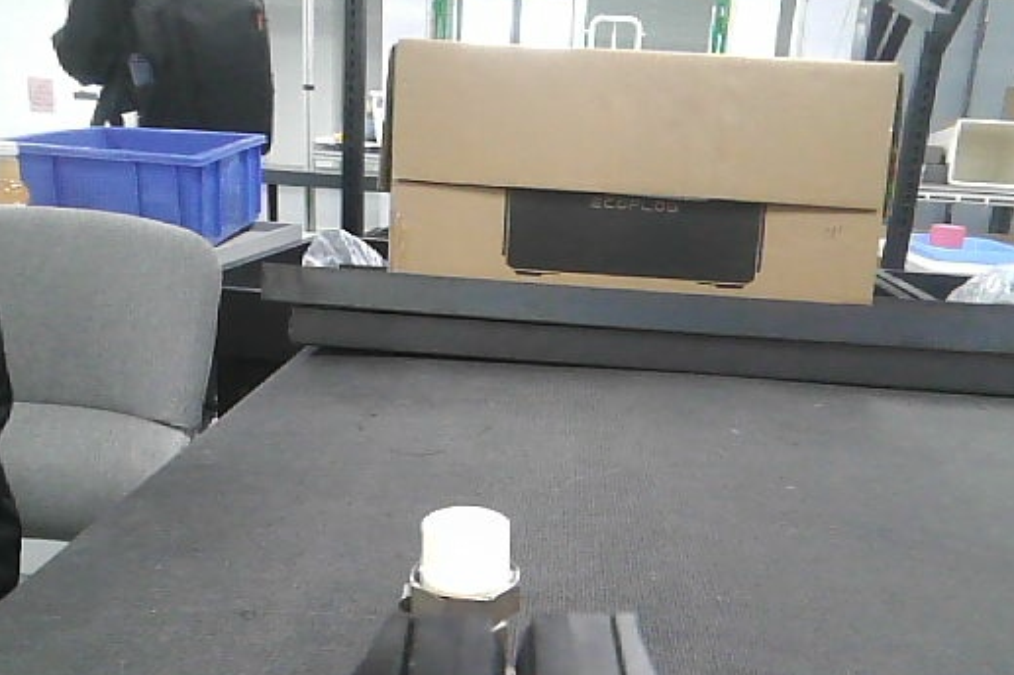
Measure the width of the cardboard box from the image. Report lengths in centimeters.
21.1 cm

What is the distance between the grey chair and the cardboard box, measured point to point (centimeters)?
60.3 cm

Given the blue bin and the valve, return the one farther from the camera.
The blue bin

How long is the cardboard box from one end to the other (centimeters)?
44.8 cm

